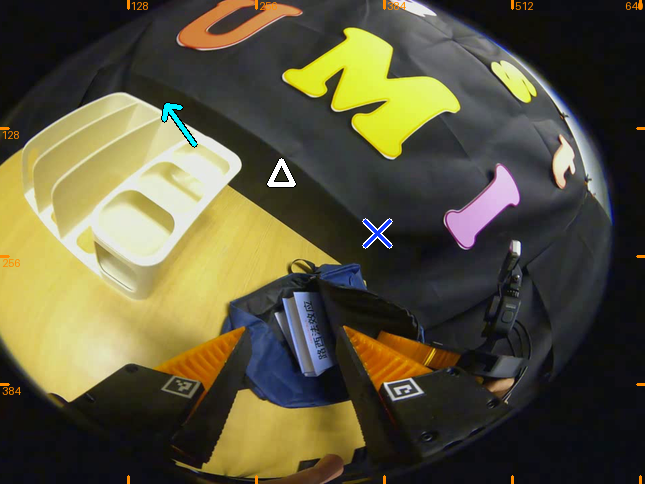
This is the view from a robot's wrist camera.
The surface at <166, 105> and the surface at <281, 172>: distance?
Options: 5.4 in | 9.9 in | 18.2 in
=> 18.2 in
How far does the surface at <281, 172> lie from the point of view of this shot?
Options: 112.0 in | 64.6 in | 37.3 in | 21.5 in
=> 21.5 in
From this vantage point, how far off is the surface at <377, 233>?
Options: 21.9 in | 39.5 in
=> 21.9 in
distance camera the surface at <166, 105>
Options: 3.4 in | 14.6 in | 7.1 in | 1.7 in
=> 14.6 in
